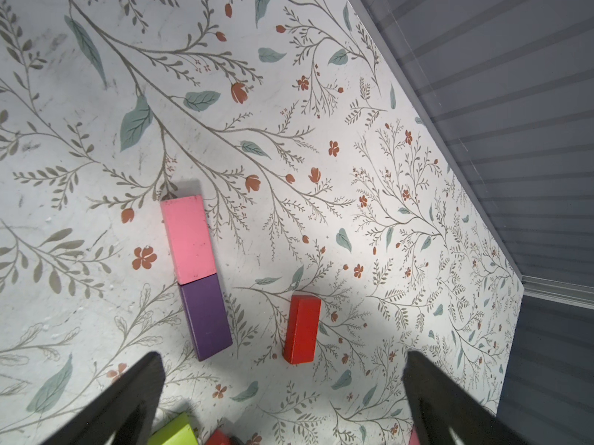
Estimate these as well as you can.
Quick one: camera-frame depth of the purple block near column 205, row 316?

190 mm

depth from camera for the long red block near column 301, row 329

246 mm

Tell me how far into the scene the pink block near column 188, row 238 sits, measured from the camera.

181 mm

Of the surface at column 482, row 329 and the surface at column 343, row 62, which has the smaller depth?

the surface at column 343, row 62

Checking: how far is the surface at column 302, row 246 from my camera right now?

261 mm

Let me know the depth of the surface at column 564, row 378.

610 mm

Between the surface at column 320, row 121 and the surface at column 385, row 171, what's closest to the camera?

the surface at column 320, row 121

